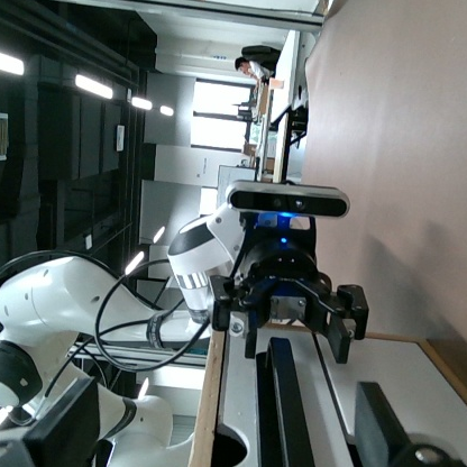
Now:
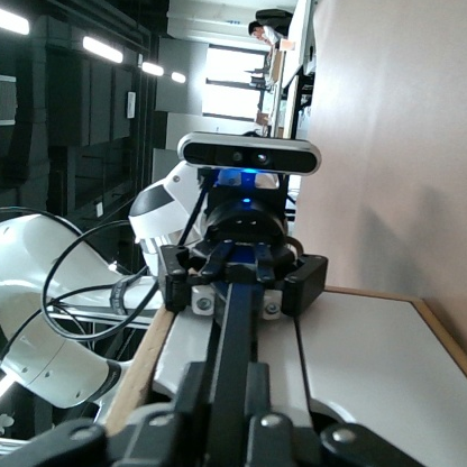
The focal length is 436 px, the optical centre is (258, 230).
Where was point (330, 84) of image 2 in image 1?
[325, 126]
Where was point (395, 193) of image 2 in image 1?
[399, 227]
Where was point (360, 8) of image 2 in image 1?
[354, 57]
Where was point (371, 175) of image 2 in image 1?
[373, 210]
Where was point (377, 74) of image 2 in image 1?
[375, 119]
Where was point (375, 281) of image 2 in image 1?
[383, 306]
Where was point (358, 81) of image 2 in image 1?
[355, 123]
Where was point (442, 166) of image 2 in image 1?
[443, 205]
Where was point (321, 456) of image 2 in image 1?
on the gripper
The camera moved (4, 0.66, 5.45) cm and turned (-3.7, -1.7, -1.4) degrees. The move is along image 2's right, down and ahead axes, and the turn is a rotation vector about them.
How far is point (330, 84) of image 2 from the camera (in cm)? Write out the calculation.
Match in image 1: (325, 126)
Lens distortion: small
Without the rotation = (325, 126) rotated by (3.7, 1.7, 1.4) degrees = (343, 97)
Parallax in x = 343 - 330 = 13 px
Pixels from centre = 343 - 258 = 85 px
Depth = (focal length · move right - pixels from centre · move ahead) / parallax = (436 · 4 - 85 · 5.45) / 13 = (1744 - 463.25) / 13 = 1280.75 / 13 = 98.5 cm
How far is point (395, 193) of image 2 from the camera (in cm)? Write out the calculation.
Match in image 1: (399, 227)
Lens distortion: small
Without the rotation = (399, 227) rotated by (3.7, 1.7, 1.4) degrees = (414, 202)
Parallax in x = 414 - 395 = 19 px
Pixels from centre = 414 - 258 = 156 px
Depth = (focal length · move right - pixels from centre · move ahead) / parallax = (436 · 4 - 156 · 5.45) / 19 = (1744 - 850.2) / 19 = 893.8 / 19 = 47.0 cm
